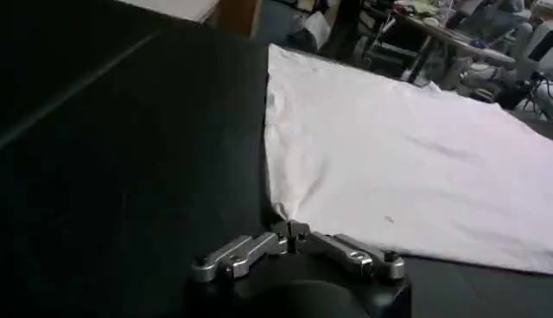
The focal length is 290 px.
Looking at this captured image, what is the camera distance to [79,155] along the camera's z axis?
240 mm

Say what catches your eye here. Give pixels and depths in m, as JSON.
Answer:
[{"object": "T-shirt", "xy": [406, 163], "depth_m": 0.359}]

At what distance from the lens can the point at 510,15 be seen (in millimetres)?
1699

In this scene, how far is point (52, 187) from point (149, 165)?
2.80 inches

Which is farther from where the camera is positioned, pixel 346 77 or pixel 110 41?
pixel 346 77

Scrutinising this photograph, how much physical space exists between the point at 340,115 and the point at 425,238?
0.710ft

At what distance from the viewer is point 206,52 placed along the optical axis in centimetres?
48.9

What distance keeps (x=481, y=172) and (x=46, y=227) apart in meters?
0.482

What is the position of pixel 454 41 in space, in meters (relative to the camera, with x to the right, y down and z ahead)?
(1.014, -0.668, 1.597)

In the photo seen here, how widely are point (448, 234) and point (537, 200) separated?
19.4 cm

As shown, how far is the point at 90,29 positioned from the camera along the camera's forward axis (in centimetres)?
43.7

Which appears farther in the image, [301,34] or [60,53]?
[301,34]

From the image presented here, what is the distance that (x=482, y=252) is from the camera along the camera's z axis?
26.5 centimetres

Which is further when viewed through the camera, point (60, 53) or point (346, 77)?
point (346, 77)

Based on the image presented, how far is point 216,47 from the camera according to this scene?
0.515 meters

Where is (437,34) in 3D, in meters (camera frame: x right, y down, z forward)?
(1.004, -0.770, 1.740)

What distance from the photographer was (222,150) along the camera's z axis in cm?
29.6

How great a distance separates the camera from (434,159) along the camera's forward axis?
0.386m
